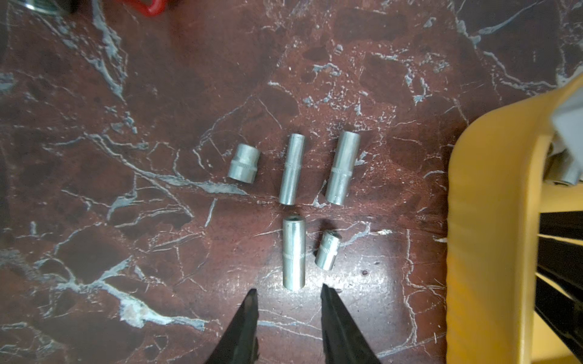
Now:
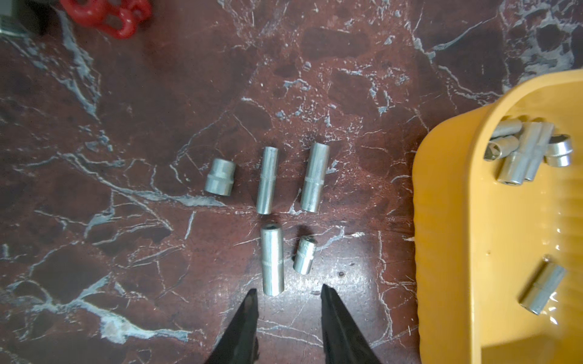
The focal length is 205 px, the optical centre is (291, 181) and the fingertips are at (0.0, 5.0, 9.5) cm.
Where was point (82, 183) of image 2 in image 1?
[106, 165]
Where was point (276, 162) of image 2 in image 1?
[302, 151]
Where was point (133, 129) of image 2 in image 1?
[158, 111]
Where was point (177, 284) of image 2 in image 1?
[196, 272]
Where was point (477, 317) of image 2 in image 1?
[527, 328]
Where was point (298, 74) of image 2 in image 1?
[329, 58]
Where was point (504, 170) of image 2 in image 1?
[554, 170]
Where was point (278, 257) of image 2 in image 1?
[301, 251]
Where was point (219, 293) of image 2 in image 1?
[237, 284]
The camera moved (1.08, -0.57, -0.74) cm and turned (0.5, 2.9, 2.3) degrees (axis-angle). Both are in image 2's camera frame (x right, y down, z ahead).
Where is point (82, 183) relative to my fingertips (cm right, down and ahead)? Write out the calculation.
Match in image 1: (106, 165)
Lens distortion: small
With the camera's turn undone = (106, 165) rotated by (-0.5, -2.9, -2.3) degrees = (86, 174)
Shift in y = 174 − 183 = -9 px, too small to triangulate
Depth ≈ 14.7 cm
Right of the camera = (x − centre x) × depth ÷ focal length = (82 − 291) × 14.7 ÷ 205 = -15.0 cm
Down from the camera = (y − centre y) × depth ÷ focal length = (183 − 181) × 14.7 ÷ 205 = 0.1 cm
From the fingertips = (right, down, depth) − fingertips = (-15.0, 0.1, 14.7) − (0.0, 5.0, 9.5) = (-15.0, -4.9, 5.2) cm
If I closed now, would that point be between the fingertips? no
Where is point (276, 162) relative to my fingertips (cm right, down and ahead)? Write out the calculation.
Match in image 1: (302, 151)
Lens distortion: small
With the camera's turn undone = (302, 151) rotated by (-0.5, -2.9, -2.3) degrees = (290, 153)
Shift in x = 290 − 276 = 14 px
Pixels from centre = 290 − 291 = -1 px
Depth = (focal length × move right − pixels from centre × move ahead) ÷ shift = (205 × 1.08 − (-1) × (-0.74)) ÷ 14 = (221.4 − 0.74) ÷ 14 = 220.66 ÷ 14 = 15.8 cm
Right of the camera ≈ -1.1 cm
Down from the camera ≈ -1.3 cm
From the fingertips = (right, down, depth) − fingertips = (-1.1, -1.3, 15.8) − (0.0, 5.0, 9.5) = (-1.1, -6.3, 6.3) cm
If I closed now, would that point be between the fingertips? no
